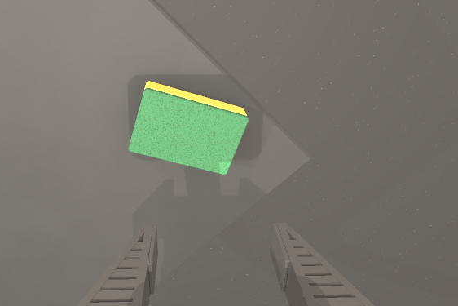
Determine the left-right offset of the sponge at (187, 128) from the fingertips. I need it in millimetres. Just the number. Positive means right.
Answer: -10
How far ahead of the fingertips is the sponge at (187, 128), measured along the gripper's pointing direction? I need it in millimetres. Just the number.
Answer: 160
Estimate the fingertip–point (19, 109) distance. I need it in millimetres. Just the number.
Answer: 241
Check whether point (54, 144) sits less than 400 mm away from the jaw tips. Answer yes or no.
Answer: yes
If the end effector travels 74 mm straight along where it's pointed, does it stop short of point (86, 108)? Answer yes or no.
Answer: yes
